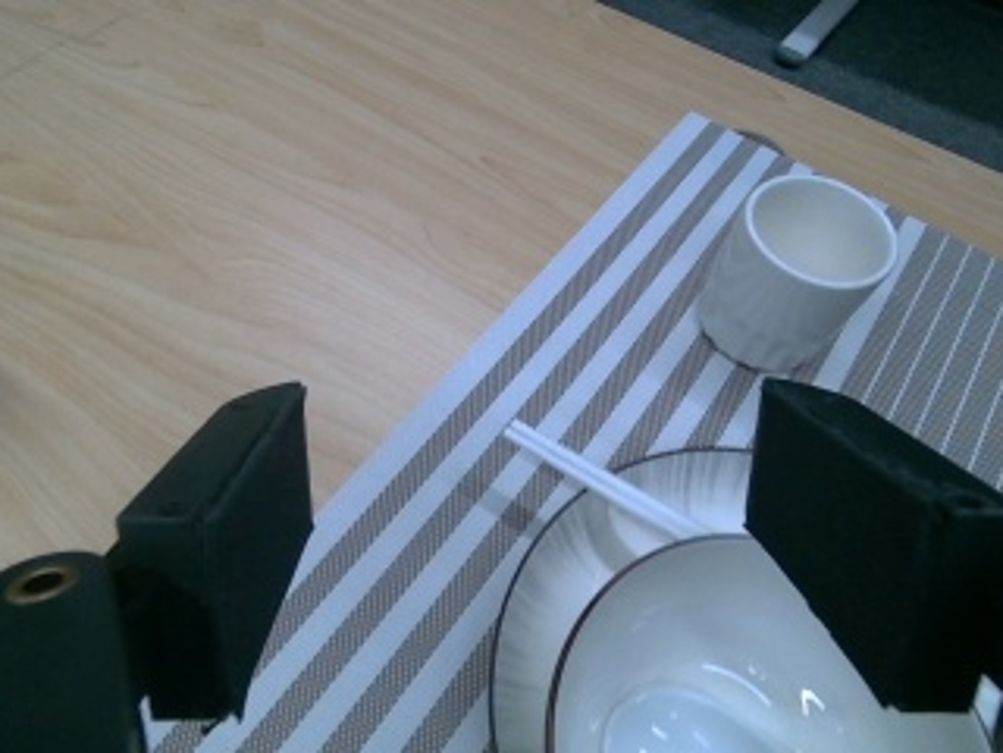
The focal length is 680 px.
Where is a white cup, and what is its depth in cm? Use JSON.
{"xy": [835, 227], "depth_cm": 30.3}
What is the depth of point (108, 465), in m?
0.287
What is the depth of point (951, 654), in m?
0.069
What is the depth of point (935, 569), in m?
0.067
